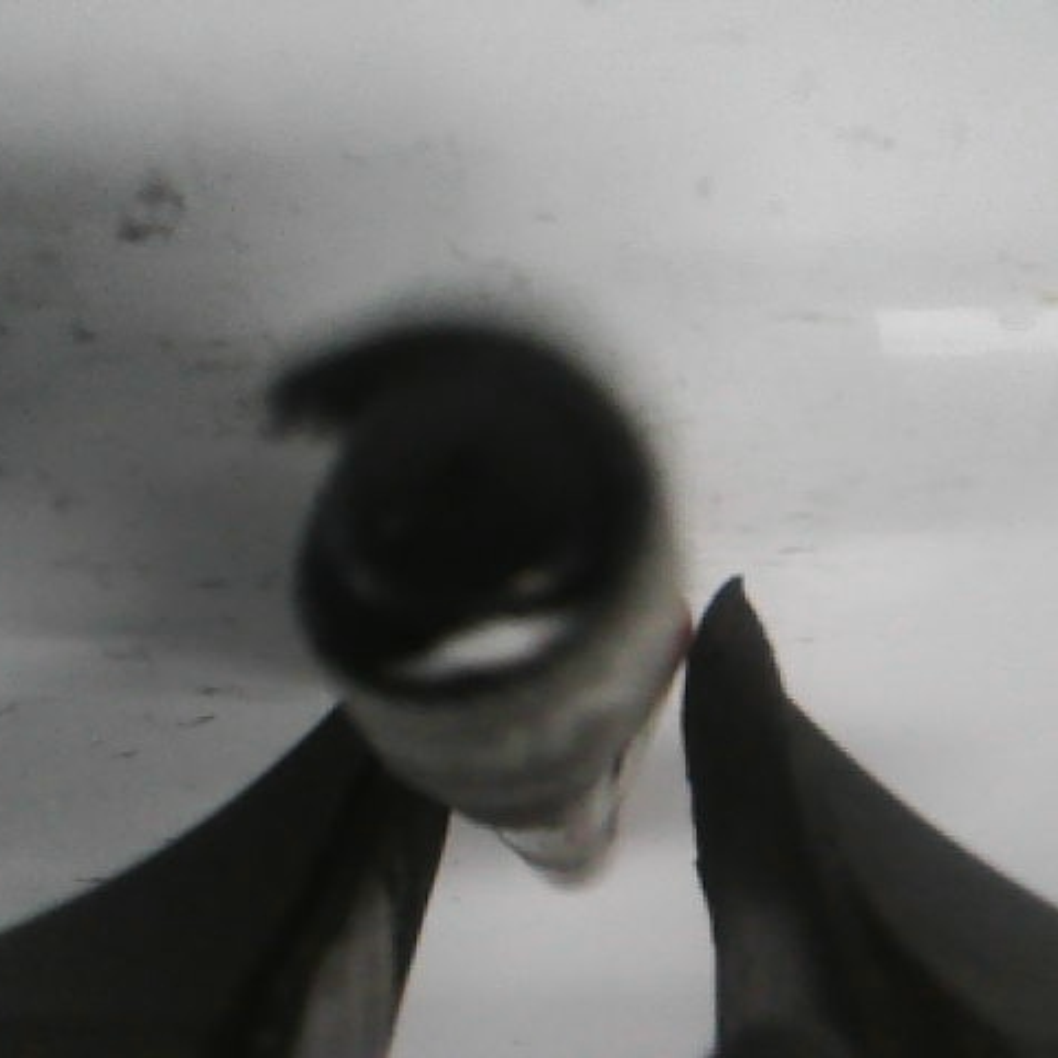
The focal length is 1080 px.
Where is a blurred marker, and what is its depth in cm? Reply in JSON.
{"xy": [466, 508], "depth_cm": 10.1}
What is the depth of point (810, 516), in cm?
12.5
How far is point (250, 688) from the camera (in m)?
0.146
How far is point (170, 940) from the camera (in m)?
0.067
